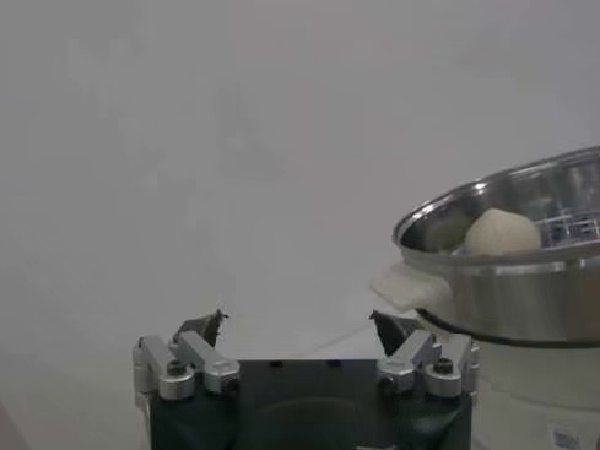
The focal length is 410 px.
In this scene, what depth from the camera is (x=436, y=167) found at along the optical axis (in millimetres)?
717

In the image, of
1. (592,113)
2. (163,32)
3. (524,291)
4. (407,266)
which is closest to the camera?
(524,291)

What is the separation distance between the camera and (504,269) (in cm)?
29.5

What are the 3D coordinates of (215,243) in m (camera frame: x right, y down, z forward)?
(-0.139, 0.030, 0.651)

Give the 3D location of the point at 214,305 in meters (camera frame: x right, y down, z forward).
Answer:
(-0.144, 0.135, 0.666)

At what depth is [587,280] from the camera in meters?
0.276

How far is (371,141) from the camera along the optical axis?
68.5cm

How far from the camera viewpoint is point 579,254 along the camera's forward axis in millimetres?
275

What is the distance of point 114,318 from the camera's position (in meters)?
0.630

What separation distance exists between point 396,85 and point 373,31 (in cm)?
9.3

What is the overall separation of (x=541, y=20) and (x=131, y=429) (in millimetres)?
990

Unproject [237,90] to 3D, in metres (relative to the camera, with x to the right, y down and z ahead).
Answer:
(-0.098, -0.209, 0.623)

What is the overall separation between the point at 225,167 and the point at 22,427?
0.534 m

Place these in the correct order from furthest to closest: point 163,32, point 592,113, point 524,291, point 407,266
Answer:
point 592,113 → point 163,32 → point 407,266 → point 524,291

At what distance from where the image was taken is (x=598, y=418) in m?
0.300

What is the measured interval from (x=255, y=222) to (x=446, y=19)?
0.459 meters

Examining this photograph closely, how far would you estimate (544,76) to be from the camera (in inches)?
28.71

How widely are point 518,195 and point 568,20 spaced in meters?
0.442

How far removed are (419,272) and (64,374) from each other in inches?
23.00

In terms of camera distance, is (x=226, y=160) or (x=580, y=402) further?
(x=226, y=160)

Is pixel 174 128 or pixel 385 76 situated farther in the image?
pixel 385 76

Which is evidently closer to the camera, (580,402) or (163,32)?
(580,402)

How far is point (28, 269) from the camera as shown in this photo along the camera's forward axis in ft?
1.919
